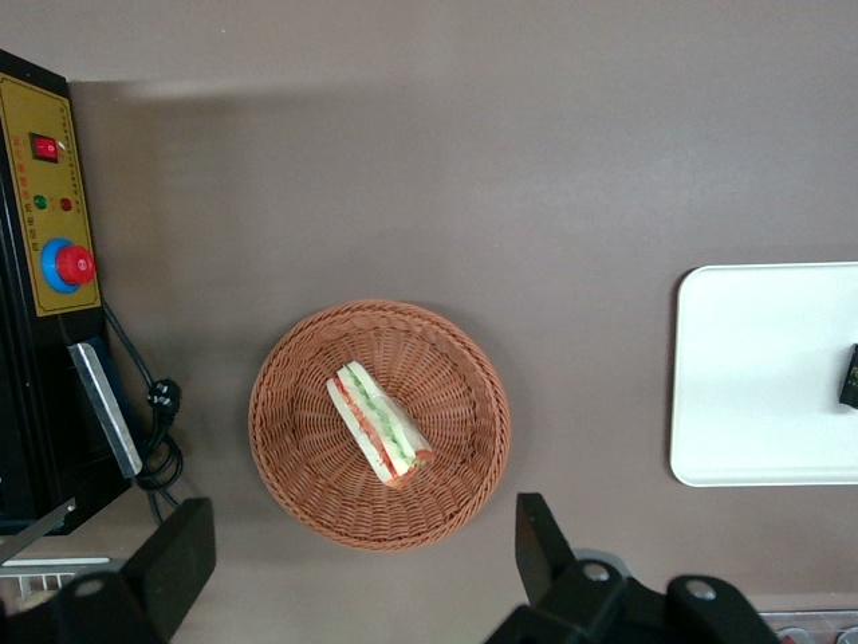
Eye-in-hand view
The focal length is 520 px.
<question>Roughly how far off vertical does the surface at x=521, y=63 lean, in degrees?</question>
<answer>90</answer>
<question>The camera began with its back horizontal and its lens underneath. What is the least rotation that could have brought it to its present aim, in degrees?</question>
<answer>9</answer>
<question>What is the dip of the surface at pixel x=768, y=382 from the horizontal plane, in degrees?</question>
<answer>1</answer>
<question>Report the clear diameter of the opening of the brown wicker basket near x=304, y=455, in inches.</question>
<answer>11.0</answer>
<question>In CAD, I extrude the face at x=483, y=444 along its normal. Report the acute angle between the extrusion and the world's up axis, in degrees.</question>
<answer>53</answer>
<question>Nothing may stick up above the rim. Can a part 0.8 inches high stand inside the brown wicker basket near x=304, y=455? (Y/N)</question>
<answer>Y.</answer>
